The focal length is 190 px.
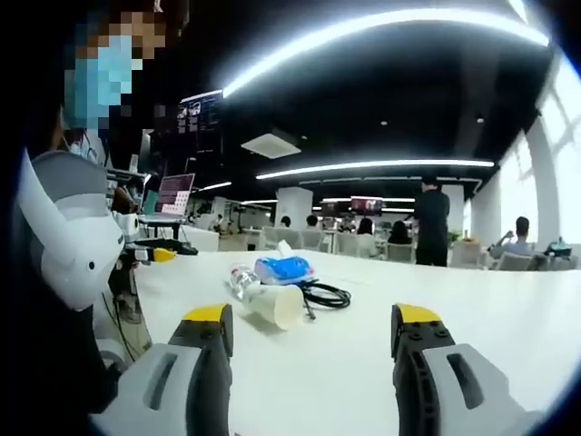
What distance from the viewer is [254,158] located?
478.7cm

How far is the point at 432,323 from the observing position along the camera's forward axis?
0.240ft

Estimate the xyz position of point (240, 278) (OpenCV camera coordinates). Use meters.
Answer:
(-0.147, 0.123, 0.385)

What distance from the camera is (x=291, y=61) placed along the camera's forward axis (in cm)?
184.8

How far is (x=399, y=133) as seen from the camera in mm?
3219

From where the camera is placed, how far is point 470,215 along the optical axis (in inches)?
148.26

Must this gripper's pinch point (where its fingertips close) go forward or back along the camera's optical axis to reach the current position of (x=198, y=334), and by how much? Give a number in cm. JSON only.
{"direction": "back", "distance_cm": 6.1}

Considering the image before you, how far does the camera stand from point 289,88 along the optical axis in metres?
2.400

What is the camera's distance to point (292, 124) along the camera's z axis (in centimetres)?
339.7

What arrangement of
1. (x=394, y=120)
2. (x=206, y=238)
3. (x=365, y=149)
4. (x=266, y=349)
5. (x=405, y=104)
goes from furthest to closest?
(x=365, y=149), (x=394, y=120), (x=405, y=104), (x=206, y=238), (x=266, y=349)

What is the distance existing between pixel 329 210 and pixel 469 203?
13.148 feet

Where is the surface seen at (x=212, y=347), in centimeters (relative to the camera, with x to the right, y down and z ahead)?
(-4.0, 5.3, 6.1)

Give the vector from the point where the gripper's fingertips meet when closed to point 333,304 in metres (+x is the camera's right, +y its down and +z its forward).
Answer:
(0.042, 0.118, 0.245)

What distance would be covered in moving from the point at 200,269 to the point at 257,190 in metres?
4.957

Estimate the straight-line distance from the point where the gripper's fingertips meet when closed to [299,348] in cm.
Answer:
15.2

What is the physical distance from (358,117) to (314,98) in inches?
34.99

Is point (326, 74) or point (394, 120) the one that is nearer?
point (326, 74)

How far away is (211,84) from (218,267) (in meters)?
2.753

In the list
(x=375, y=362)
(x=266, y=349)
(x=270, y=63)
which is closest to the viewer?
(x=375, y=362)

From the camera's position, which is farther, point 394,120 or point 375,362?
point 394,120

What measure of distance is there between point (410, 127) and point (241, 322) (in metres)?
3.912

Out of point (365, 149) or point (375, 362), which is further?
point (365, 149)

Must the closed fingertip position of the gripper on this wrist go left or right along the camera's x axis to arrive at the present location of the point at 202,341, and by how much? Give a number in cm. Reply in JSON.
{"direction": "left", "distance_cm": 5.7}

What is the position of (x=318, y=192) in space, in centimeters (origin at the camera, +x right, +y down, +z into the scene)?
(28.3, -83.6, 541.2)

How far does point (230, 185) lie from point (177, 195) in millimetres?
4664

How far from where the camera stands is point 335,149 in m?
4.203

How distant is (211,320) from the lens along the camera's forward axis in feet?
0.269
